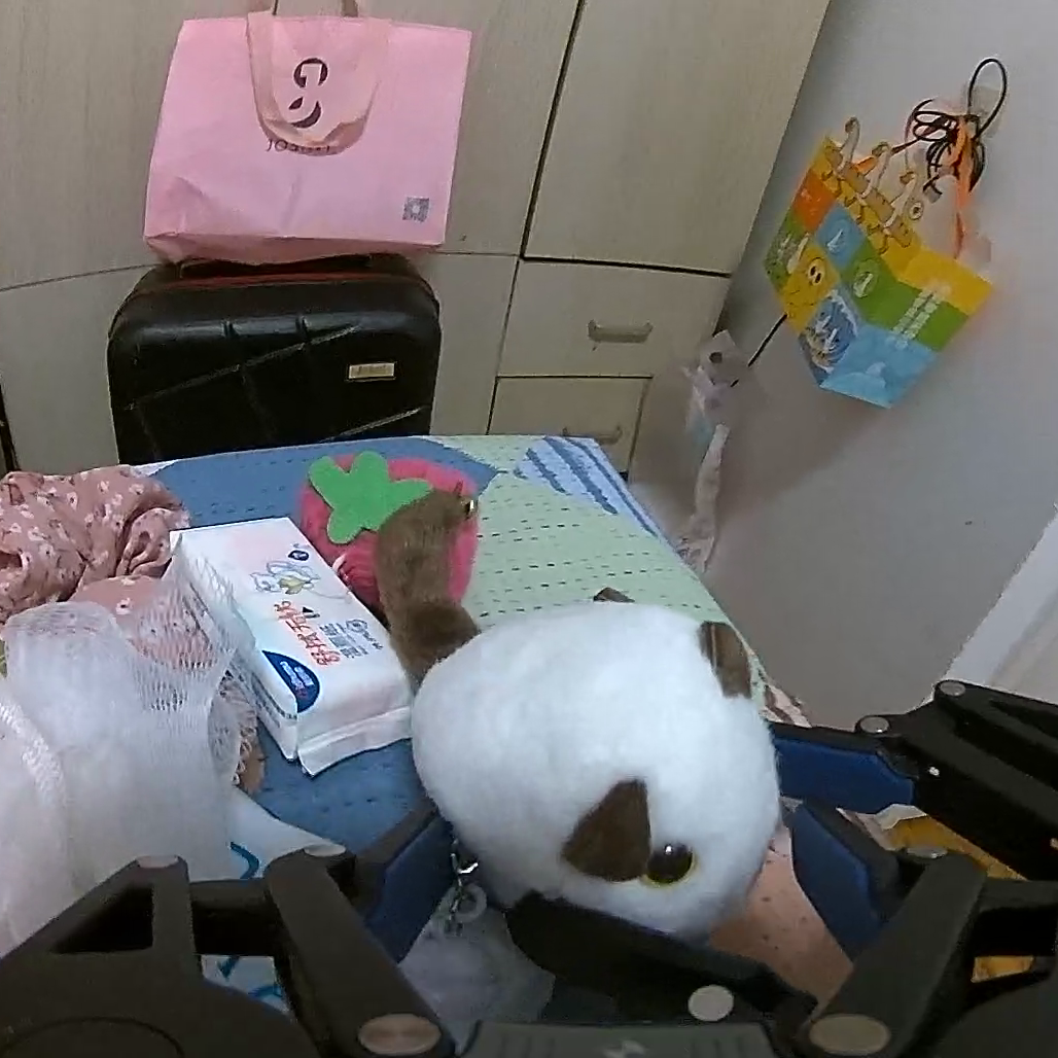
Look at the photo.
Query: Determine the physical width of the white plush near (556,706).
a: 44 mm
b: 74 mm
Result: b
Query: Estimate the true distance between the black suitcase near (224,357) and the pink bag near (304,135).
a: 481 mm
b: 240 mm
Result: b
